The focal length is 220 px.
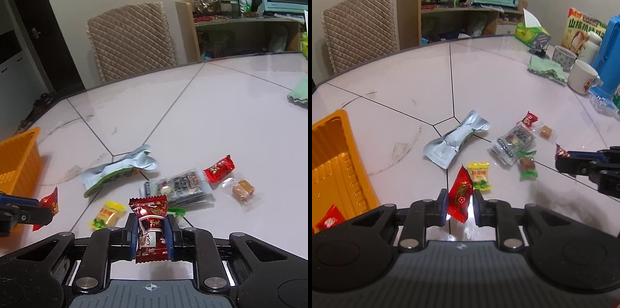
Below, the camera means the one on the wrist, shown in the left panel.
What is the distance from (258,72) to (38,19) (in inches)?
123.38

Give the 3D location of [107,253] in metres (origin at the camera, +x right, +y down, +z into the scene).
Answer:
(-0.017, 0.036, 0.072)

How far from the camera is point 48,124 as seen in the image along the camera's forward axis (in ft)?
1.770

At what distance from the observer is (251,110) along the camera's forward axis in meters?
0.373

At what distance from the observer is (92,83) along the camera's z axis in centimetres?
147.0

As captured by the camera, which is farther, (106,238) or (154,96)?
(154,96)

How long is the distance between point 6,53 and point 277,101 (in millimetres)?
3090

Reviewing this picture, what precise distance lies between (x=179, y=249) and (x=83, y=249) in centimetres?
4.2

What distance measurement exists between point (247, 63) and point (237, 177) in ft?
1.374

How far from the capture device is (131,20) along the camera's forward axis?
1.006 m

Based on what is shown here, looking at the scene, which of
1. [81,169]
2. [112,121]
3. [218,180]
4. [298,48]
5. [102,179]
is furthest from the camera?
[298,48]

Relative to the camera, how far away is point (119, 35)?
1.053m

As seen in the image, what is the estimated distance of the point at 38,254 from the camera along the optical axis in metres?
0.070

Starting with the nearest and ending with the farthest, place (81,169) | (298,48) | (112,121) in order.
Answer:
(81,169) → (112,121) → (298,48)

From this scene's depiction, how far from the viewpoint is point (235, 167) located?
11.20 inches

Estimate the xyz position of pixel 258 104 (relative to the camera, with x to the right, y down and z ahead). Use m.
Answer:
(0.202, -0.098, 0.383)

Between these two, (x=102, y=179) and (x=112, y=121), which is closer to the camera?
(x=102, y=179)

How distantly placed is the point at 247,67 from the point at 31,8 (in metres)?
3.165

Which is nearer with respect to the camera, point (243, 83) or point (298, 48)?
point (243, 83)

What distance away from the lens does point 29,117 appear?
2467mm

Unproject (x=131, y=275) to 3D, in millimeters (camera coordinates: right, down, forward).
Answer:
(-24, 130, 209)

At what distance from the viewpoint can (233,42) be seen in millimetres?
1252

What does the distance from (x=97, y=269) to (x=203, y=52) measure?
127.9 cm
